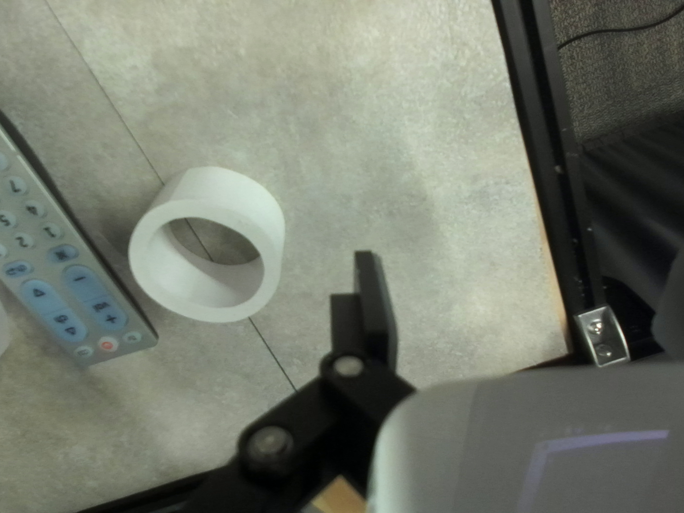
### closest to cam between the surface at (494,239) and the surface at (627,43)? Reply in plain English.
From the camera's viewpoint, the closer of the surface at (494,239) and the surface at (627,43) is the surface at (494,239).

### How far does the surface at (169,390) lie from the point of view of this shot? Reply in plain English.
The surface at (169,390) appears at a camera distance of 311 mm.

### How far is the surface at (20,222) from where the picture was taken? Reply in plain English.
The estimated depth of the surface at (20,222) from the camera is 226 mm.

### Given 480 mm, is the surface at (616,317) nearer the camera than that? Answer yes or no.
yes

